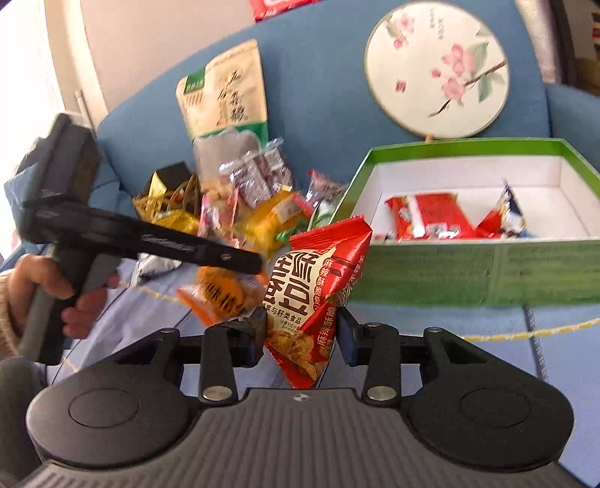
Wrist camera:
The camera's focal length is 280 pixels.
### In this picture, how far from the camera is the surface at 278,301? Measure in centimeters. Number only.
12.6

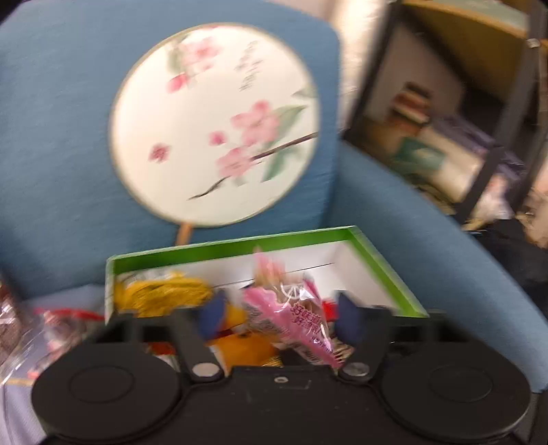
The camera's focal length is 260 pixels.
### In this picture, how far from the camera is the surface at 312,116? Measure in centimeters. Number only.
24.5

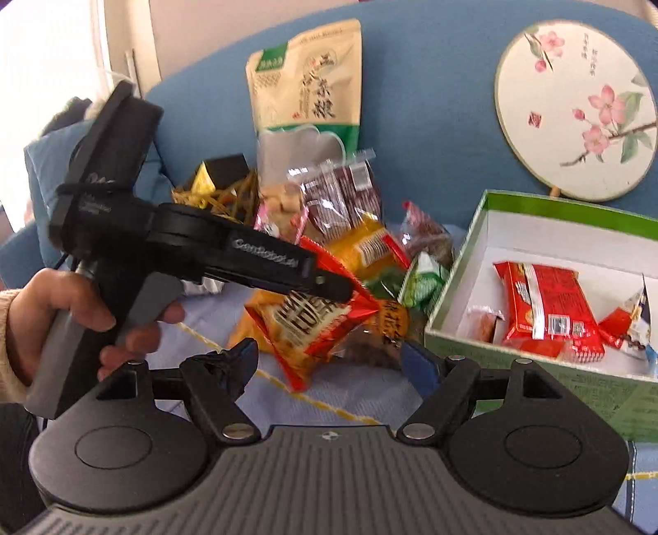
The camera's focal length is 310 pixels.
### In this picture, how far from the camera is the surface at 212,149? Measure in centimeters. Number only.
50.0

